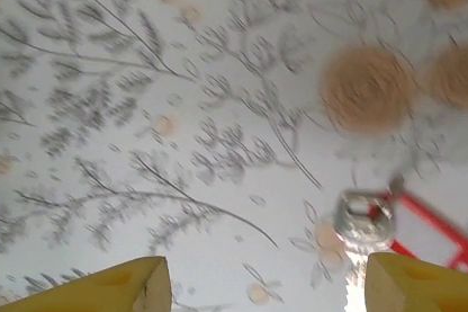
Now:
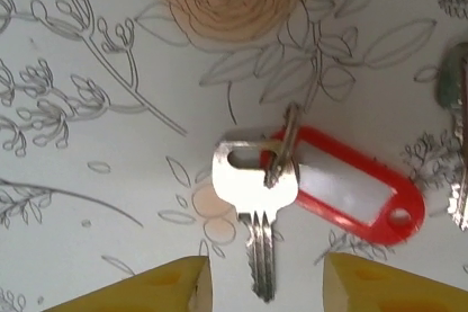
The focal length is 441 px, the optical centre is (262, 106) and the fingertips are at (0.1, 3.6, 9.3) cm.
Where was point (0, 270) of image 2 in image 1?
[170, 263]
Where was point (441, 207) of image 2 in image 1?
out of view
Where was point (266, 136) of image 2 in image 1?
[375, 197]
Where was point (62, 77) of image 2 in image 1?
[248, 138]
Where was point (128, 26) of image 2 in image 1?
[298, 113]
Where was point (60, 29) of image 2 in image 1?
[254, 109]
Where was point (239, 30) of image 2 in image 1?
[367, 127]
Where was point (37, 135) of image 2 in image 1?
[222, 172]
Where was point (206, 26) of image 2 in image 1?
[347, 121]
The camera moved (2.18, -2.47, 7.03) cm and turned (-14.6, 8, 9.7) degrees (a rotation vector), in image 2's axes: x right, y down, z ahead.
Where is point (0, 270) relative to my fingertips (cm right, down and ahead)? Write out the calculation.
Same point in image 1: (170, 263)
Lens distortion: small
Corrected for the turn = (170, 263) rotated by (14.6, -8, -9.7) degrees = (129, 166)
Parallax in x = 129 - 0 = 129 px
Pixels from centre = 129 - 262 = -133 px
Depth = (focal length × move right - pixels from centre × move ahead) / parallax = (441 × 2.18 - (-133) × 7.03) / 129 = (961.38 - (-934.99)) / 129 = 1896.37 / 129 = 14.7 cm
Right of the camera = (x - centre x) × depth / focal length = (0 - 262) × 14.7 / 441 = -8.7 cm
Down from the camera = (y - centre y) × depth / focal length = (270 - 106) × 14.7 / 441 = 5.5 cm
Offset = (right, down, depth) - fingertips = (-8.7, 5.5, 14.7) - (0.1, 3.6, 9.3) = (-8.8, 1.9, 5.4) cm
Between the fingers? no
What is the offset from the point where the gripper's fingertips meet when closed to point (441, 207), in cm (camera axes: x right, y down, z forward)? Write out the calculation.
Same point in image 1: out of view, so can't triangulate
Depth by eye ≈ 12.4 cm
Right of the camera = (x - centre x) × depth / focal length = (441 - 262) × 12.4 / 441 = 5.0 cm
Down from the camera = (y - centre y) × depth / focal length = (207 - 106) × 12.4 / 441 = 2.8 cm
Offset = (right, down, depth) - fingertips = (5.0, 2.8, 12.4) - (0.1, 3.6, 9.3) = (4.9, -0.8, 3.1) cm
Between the fingers? no
